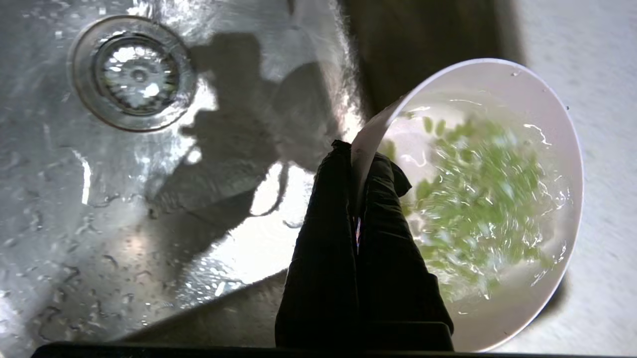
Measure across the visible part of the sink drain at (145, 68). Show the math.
Actual span ≈ 11.4 cm
Edge pixels: (78, 92), (186, 54)
Span in the image = √((186 − 78)² + (92 − 54)²) = 114 px
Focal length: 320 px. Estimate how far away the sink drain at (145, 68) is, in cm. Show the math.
Depth = focal length × actual span ÷ span in the image = 320 × 11.4 ÷ 114 = 32.0 cm
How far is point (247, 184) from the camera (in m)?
0.377
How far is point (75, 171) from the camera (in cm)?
33.1
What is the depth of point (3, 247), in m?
0.320
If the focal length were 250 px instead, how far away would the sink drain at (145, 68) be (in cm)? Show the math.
Depth = focal length × actual span ÷ span in the image = 250 × 11.4 ÷ 114 = 25.0 cm
